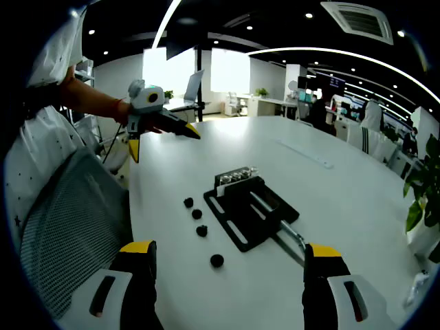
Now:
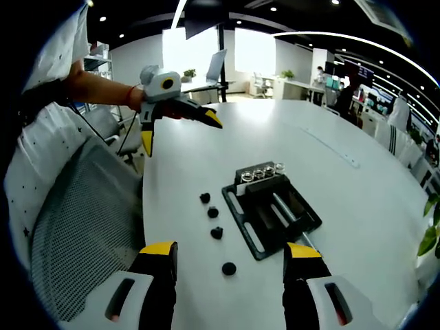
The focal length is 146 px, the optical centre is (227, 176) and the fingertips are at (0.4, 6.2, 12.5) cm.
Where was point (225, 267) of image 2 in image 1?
[214, 259]
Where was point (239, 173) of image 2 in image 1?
[218, 177]
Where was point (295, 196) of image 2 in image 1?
[271, 195]
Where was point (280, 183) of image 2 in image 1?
[255, 184]
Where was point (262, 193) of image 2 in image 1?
[239, 192]
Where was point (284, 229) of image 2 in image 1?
[263, 223]
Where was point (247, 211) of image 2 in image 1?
[228, 210]
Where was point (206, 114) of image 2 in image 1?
[186, 126]
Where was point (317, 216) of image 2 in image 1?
[294, 209]
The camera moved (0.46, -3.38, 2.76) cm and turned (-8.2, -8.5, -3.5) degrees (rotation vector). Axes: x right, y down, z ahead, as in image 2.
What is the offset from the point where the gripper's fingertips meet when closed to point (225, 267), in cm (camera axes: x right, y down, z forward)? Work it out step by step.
Match in image 1: (214, 259)
Lens distortion: too large to triangulate
Estimated depth ≈ 16.5 cm
Right of the camera ≈ -0.1 cm
Down from the camera ≈ 11.9 cm
Offset = (right, down, depth) - fingertips = (-0.1, 11.9, 16.5) - (0.4, 6.2, 12.5) = (-0.5, 5.7, 4.0) cm
Is that point where the fingertips would close? no
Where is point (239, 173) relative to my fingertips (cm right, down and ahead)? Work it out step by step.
Match in image 1: (218, 177)
Lens distortion: small
Corrected for the turn = (218, 177) rotated by (8.2, 8.5, 3.5) degrees = (240, 156)
Parallax in y = 156 - 173 = -17 px
Pixels from centre = 156 - 176 = -20 px
Depth = (focal length * move down - pixels from centre * move ahead) / parallax = (146 * (-3.38) - (-20) * 2.76) / (-17) = (-493.48 - (-55.2)) / (-17) = -438.28 / (-17) = 25.8 cm
Right of the camera = (x - centre x) * depth / focal length = (239 - 227) * 25.8 / 146 = 2.1 cm
Down from the camera = (y - centre y) * depth / focal length = (173 - 176) * 25.8 / 146 = -0.5 cm
Offset = (right, down, depth) - fingertips = (2.1, -0.5, 25.8) - (0.4, 6.2, 12.5) = (1.7, -6.7, 13.3) cm
Is that point where the fingertips would close? no
